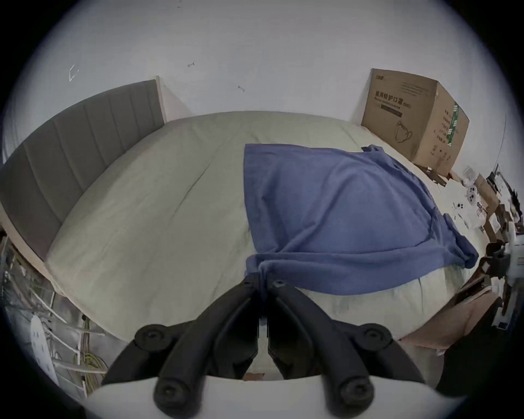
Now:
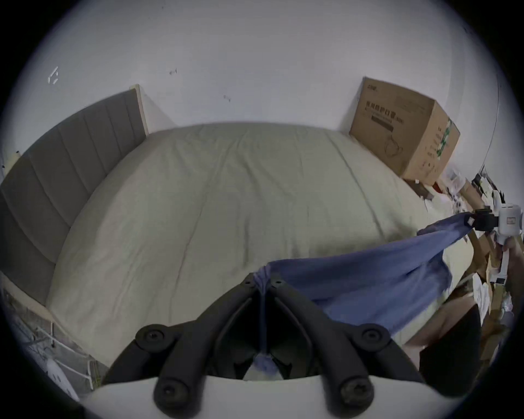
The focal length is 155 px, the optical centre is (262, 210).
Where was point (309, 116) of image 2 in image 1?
[321, 106]
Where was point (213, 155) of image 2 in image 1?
[226, 131]
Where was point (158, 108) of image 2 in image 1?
[177, 98]
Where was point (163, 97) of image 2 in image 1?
[181, 88]
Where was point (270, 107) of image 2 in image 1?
[282, 97]
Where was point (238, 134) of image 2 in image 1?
[251, 119]
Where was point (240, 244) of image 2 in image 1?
[243, 188]
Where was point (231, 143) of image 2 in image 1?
[243, 124]
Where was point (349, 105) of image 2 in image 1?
[359, 97]
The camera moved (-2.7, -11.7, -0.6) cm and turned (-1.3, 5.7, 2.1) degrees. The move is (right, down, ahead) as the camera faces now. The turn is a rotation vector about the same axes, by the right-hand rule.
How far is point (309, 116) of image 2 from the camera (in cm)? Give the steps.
In image 1: (321, 106)
Lens distortion: too large to triangulate
Depth by eye ≈ 92.4 cm
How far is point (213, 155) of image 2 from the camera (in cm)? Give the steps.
In image 1: (226, 131)
Lens distortion: too large to triangulate
Depth by eye ≈ 55.8 cm
